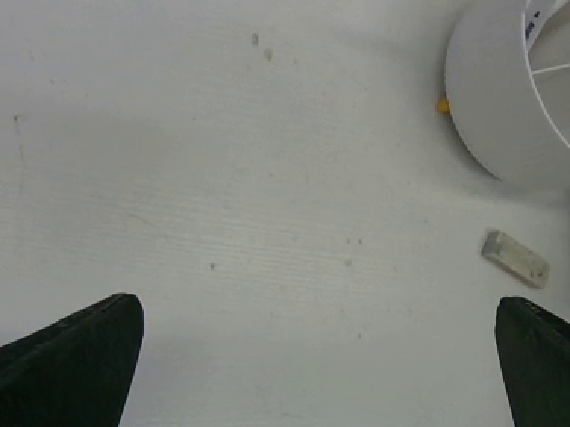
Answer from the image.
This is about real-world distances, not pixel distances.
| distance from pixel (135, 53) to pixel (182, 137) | 51 mm |
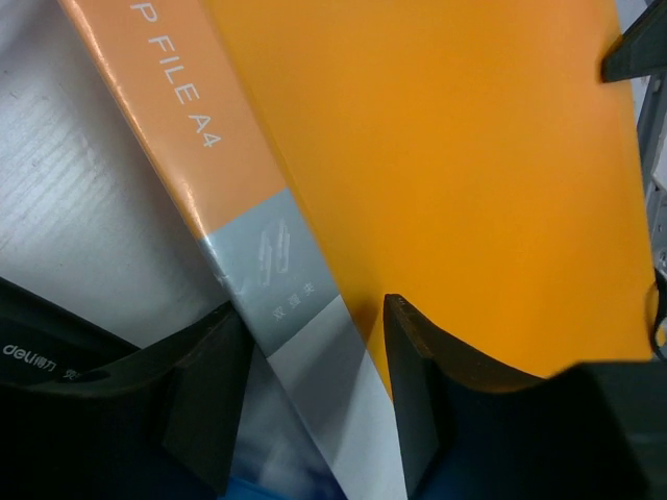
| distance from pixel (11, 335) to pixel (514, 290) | 205 mm |
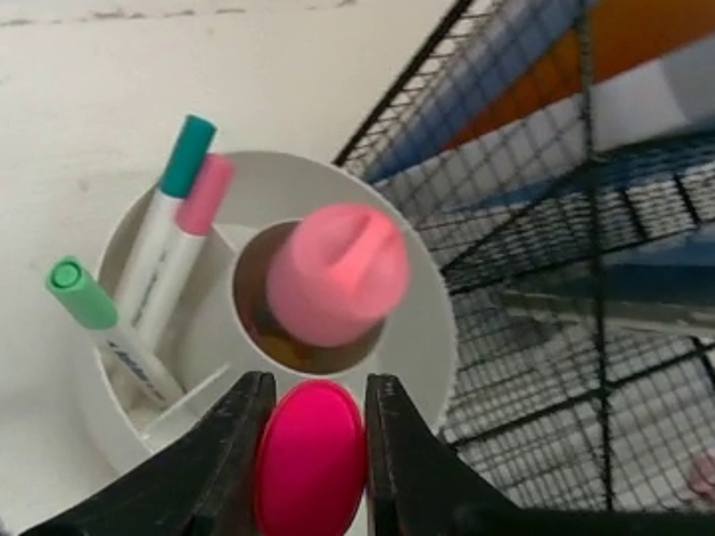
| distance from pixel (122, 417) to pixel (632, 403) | 332 mm |
